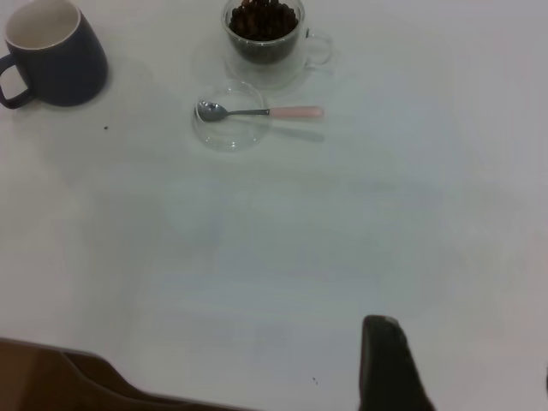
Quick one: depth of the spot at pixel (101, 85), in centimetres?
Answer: ~59.9 cm.
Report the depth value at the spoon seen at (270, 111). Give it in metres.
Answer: ~0.577 m.
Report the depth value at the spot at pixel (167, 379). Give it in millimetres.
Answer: ~447 mm.
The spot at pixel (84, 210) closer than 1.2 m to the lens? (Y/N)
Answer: Y.
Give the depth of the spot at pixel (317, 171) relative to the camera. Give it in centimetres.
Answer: ~54.0 cm.
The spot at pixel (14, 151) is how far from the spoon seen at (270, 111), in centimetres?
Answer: ~27.6 cm.
